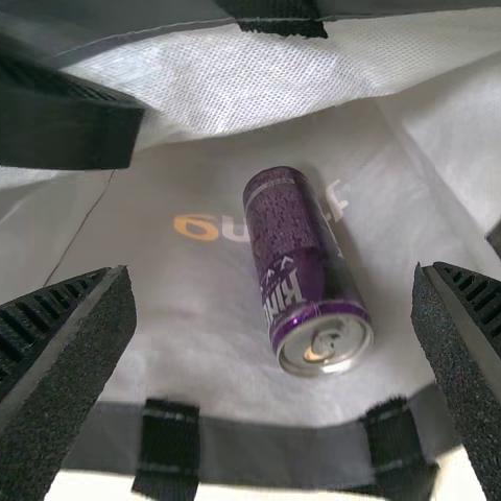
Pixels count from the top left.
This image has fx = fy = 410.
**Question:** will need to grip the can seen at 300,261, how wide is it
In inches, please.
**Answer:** Approximately 2.1 inches.

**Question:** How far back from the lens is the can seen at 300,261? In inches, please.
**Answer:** I'd say 8.9 inches.

